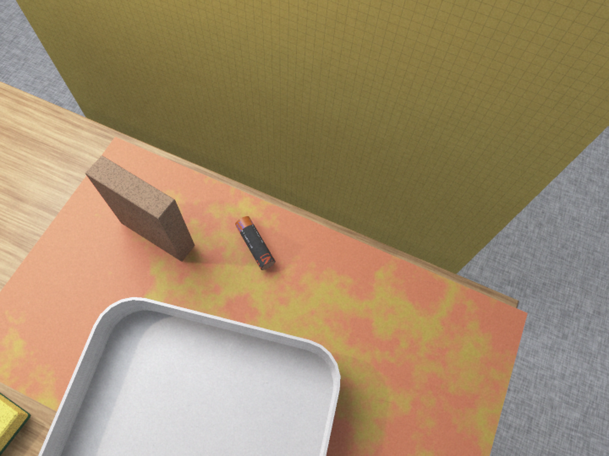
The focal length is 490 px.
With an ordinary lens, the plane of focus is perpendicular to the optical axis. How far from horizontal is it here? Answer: approximately 24°
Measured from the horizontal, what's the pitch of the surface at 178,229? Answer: approximately 90°
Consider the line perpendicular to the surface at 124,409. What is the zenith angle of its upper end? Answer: approximately 0°
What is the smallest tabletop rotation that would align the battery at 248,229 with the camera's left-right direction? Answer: approximately 60°
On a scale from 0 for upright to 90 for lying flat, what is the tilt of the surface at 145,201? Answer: approximately 90°
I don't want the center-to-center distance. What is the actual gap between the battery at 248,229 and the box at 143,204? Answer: approximately 5.7 centimeters
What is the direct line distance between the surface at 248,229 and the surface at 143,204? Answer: approximately 14.9 centimeters
